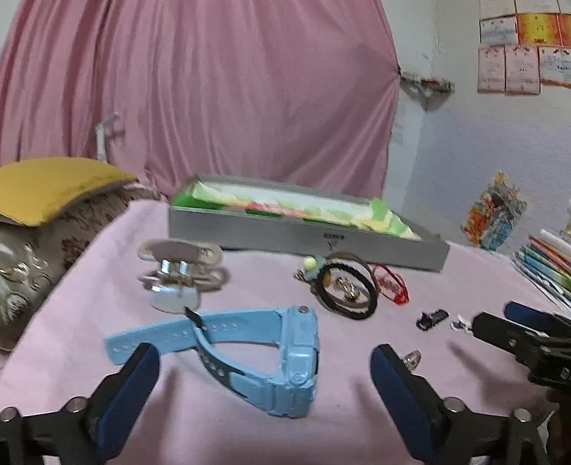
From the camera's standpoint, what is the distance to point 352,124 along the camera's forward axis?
4.618 feet

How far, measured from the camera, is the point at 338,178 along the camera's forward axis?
1.504 metres

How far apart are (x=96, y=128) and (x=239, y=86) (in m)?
0.768

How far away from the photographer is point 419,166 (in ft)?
5.059

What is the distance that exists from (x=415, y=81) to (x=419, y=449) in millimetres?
1785

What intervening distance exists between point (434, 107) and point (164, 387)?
182.2 cm

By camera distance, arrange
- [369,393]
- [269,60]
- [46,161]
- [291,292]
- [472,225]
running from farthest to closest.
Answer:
[269,60], [472,225], [46,161], [291,292], [369,393]

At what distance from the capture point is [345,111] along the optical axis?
137.2cm

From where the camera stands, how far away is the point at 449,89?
1234mm

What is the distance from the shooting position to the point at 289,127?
53.96 inches

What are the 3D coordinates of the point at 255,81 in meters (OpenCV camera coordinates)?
(-0.137, -0.771, 1.263)

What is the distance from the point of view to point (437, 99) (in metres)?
1.363

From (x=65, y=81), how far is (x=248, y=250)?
158.3cm

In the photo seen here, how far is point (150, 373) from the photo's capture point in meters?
0.089

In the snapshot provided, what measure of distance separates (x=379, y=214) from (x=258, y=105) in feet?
3.451

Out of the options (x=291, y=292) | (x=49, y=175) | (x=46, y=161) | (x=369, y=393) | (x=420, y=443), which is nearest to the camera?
(x=420, y=443)

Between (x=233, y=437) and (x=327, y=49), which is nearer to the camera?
(x=233, y=437)

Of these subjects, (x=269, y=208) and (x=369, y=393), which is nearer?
(x=369, y=393)

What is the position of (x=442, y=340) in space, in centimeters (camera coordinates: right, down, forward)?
(13.5, 8.6, 19.6)

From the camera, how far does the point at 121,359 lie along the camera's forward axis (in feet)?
0.381

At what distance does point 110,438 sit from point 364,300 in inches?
8.54

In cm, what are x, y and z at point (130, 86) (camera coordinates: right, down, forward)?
(-77.6, -79.7, 115.1)

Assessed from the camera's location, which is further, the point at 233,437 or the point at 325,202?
the point at 325,202
